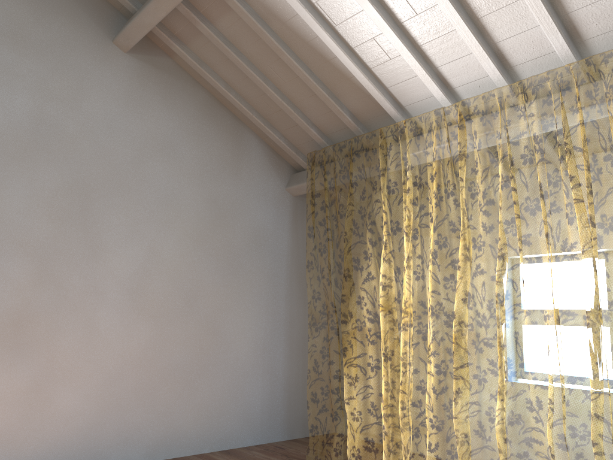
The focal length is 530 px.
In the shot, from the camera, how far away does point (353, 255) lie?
1486 centimetres

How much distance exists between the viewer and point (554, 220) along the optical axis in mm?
11111

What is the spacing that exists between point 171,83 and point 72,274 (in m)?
1.80

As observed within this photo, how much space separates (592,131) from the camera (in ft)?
34.4

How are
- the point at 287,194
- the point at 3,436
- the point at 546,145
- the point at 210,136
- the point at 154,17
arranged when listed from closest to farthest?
1. the point at 3,436
2. the point at 154,17
3. the point at 210,136
4. the point at 287,194
5. the point at 546,145

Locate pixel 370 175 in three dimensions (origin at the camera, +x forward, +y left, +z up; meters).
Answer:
(13.70, -1.66, 1.40)

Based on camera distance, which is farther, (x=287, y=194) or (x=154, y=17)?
(x=287, y=194)

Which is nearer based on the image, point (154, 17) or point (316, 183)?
point (154, 17)

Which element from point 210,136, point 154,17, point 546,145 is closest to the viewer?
point 154,17

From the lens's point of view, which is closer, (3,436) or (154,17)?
(3,436)

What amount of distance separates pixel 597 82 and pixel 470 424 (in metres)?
7.47

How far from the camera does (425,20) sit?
10.8 feet

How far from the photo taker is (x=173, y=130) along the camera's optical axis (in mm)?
4505

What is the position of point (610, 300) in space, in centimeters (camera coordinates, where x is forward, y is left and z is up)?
(1006, -576, -133)

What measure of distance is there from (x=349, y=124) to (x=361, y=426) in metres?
11.0

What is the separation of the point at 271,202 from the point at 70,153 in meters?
1.86

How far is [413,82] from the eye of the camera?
3778 millimetres

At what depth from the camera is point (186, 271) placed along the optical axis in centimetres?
443

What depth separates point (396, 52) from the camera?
3.60 meters

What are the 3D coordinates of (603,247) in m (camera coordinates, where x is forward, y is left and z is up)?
(10.25, -5.73, -0.34)

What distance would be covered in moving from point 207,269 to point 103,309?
0.93 m

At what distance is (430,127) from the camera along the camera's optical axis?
13.2 meters

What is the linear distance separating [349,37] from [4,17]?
7.98 ft
